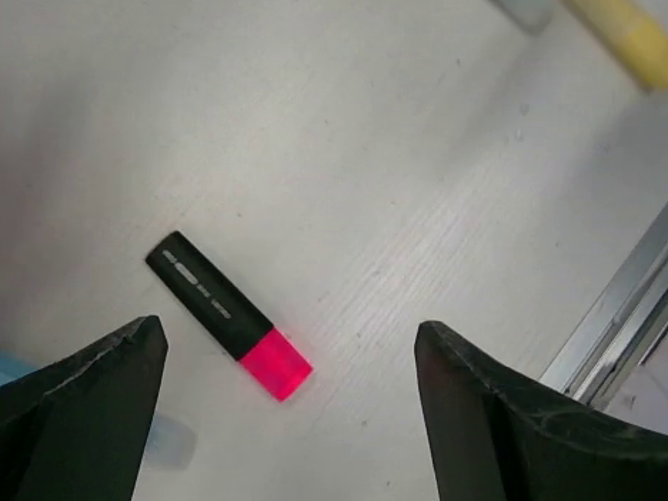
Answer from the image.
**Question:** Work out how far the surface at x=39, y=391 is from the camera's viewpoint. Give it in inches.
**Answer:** 3.5

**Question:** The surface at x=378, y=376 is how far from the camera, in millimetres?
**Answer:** 316

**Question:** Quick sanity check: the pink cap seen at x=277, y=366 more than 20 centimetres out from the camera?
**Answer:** Yep

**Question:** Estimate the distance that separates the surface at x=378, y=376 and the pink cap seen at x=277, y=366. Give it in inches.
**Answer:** 2.4

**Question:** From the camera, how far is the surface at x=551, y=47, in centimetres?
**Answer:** 34.0

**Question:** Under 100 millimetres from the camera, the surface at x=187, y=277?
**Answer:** Nope

